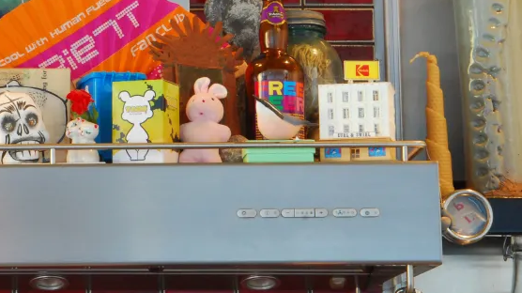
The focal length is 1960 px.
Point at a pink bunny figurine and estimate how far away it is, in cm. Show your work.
Position in the image: (205, 122)
Edges: (199, 161), (208, 79)
Size in pixels = sqrt((208 - 199)**2 + (161 - 79)**2) = 82 px
Real size ~ 12.3 cm
Distance = focal length * real size / size in pixels = 1960 * 12.3 / 82 = 294.0 cm
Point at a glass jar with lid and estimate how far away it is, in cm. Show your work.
Position in the image: (313, 55)
Edges: (304, 10), (317, 120)
Size in pixels = sqrt((317 - 304)**2 + (120 - 10)**2) = 111 px
Real size ~ 18.4 cm
Distance = focal length * real size / size in pixels = 1960 * 18.4 / 111 = 324.9 cm
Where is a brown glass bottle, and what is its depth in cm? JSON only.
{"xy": [274, 69], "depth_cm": 305.5}
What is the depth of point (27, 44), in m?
3.076
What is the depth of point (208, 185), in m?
2.729
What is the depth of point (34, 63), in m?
3.065
